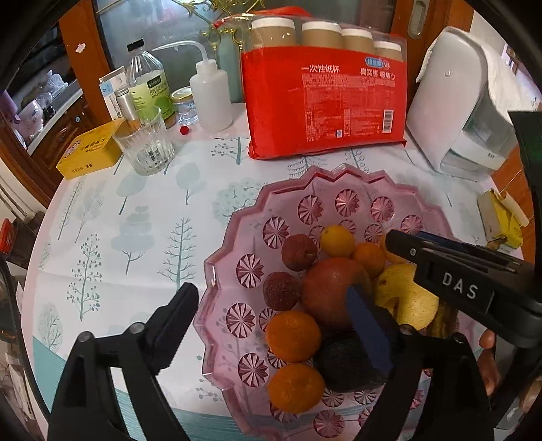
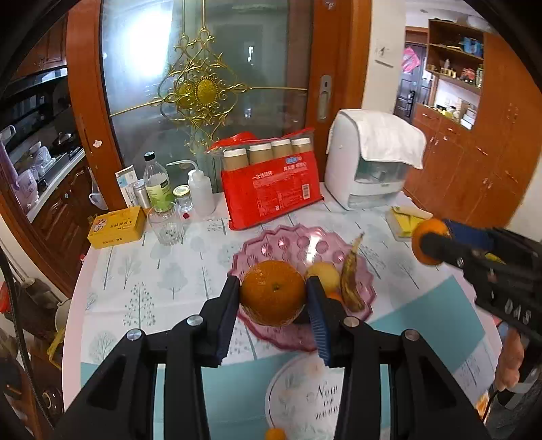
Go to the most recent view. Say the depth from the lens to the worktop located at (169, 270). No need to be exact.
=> The worktop located at (169, 270) lies at roughly 44cm from the camera.
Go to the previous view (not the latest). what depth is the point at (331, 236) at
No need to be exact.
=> The estimated depth of the point at (331, 236) from the camera is 19cm.
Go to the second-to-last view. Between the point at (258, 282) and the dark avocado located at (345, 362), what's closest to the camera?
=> Weighing the point at (258, 282) against the dark avocado located at (345, 362) for camera distance, the nearer is the dark avocado located at (345, 362).
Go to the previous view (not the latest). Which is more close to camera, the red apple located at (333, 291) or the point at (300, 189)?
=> Measured from the camera, the closer of the red apple located at (333, 291) and the point at (300, 189) is the red apple located at (333, 291).
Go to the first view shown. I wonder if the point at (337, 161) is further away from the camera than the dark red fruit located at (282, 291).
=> Yes.
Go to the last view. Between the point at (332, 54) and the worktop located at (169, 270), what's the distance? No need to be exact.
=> As the crow flies, the point at (332, 54) to the worktop located at (169, 270) is 75cm.
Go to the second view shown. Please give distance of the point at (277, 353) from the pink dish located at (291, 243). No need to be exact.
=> Between the point at (277, 353) and the pink dish located at (291, 243), the distance is 24cm.
